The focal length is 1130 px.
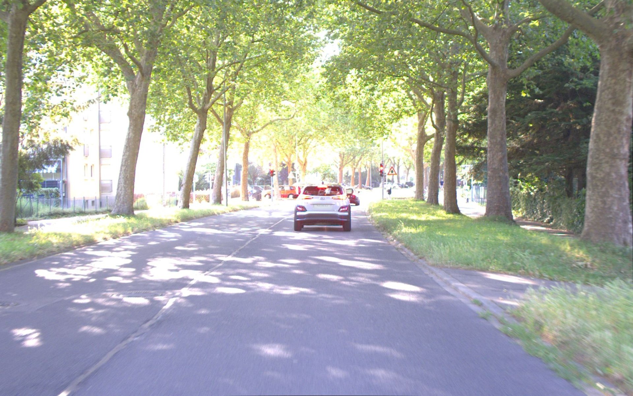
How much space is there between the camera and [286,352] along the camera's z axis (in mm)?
10569

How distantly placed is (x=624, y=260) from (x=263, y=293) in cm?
868

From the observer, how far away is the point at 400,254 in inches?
1042

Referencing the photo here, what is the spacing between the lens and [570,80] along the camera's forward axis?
4579cm

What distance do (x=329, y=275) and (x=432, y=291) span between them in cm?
356

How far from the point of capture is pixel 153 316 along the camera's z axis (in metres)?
13.5

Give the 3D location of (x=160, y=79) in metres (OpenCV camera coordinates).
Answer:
(-6.26, -4.62, 45.85)

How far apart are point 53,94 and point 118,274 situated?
21.1 metres

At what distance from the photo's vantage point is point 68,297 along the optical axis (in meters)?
15.9

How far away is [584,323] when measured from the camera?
10.3 metres

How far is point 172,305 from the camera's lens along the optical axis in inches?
588

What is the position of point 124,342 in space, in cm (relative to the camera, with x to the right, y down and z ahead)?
(-189, 147, 1128)

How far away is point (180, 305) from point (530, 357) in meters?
5.96

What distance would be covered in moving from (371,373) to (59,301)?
7306 millimetres

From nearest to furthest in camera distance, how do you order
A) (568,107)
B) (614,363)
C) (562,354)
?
(614,363)
(562,354)
(568,107)

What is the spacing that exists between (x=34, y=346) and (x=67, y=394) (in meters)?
2.63

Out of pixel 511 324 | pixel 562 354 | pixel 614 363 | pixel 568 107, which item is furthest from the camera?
pixel 568 107

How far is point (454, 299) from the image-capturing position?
15868 mm

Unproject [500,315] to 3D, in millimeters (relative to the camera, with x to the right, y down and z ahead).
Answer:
(2231, 1445, 13521)

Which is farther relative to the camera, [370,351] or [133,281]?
[133,281]

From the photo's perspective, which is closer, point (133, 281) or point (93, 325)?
point (93, 325)

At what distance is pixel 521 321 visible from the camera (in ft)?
41.5
